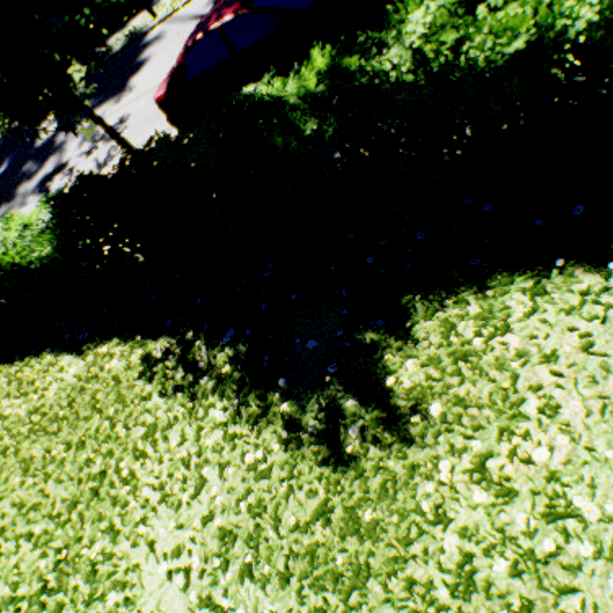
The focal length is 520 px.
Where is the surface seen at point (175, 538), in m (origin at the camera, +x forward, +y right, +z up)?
(4.67, -1.17, -1.98)

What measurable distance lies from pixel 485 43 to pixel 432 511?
10.9 feet

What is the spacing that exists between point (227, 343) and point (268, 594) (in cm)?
272

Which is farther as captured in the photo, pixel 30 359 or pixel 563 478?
pixel 30 359

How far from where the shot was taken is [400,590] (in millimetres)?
3464

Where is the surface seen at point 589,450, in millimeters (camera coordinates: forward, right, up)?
(3455, 1645, -823)

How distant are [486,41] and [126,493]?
5215 millimetres

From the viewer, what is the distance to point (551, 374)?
3833 millimetres

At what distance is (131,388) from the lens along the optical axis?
6.47m

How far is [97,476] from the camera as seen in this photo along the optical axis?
18.6 feet

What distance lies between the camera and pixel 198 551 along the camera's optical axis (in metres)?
4.46

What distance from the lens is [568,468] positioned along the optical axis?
3.38 meters

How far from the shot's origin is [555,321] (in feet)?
13.3

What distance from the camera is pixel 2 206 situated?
16571 mm

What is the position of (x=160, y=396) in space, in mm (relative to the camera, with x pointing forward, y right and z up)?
(6032, -1724, -1017)

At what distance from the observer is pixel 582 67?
392 cm

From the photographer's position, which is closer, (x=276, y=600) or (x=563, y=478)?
(x=563, y=478)

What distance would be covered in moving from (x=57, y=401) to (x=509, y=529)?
6129 millimetres

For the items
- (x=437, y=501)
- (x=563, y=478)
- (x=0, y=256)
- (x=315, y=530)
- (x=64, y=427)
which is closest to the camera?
(x=563, y=478)

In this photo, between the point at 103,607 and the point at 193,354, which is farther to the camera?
the point at 193,354

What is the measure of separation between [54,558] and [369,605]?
134 inches

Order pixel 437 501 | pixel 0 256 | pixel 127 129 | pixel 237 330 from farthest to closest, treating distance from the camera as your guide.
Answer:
pixel 127 129
pixel 0 256
pixel 237 330
pixel 437 501

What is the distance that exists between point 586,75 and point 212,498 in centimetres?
449
